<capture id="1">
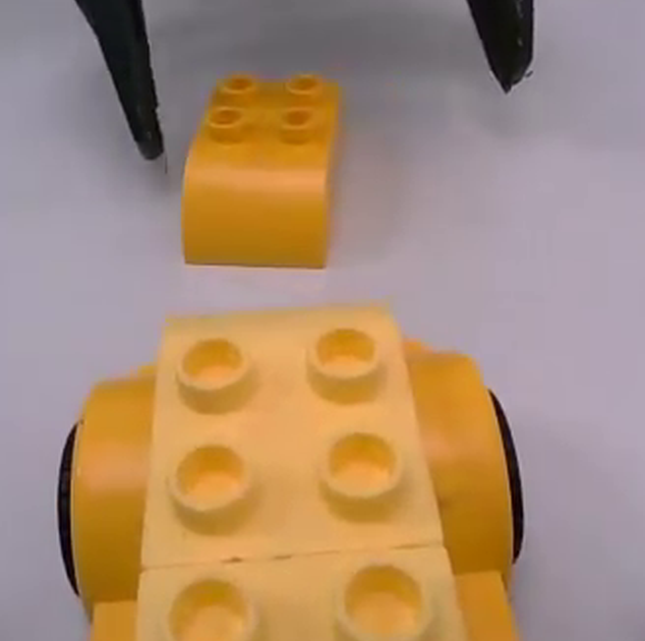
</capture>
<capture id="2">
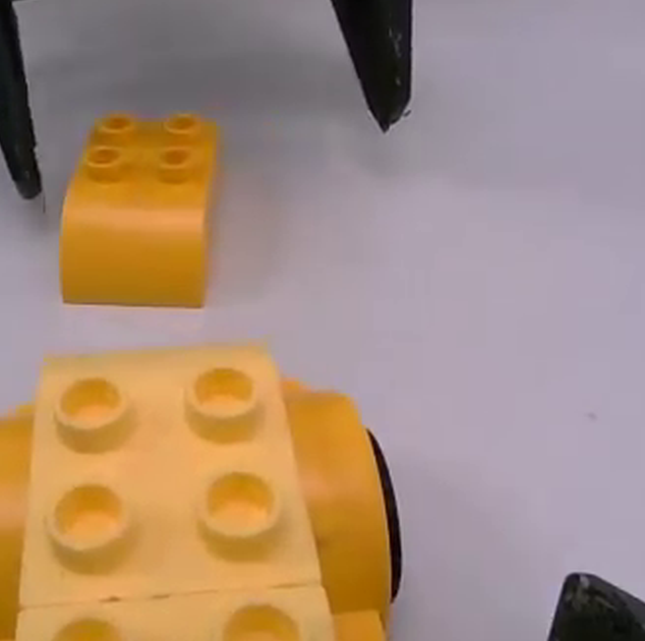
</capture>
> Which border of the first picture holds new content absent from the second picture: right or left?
left
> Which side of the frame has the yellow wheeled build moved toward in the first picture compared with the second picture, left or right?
right
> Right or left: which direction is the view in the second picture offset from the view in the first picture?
right
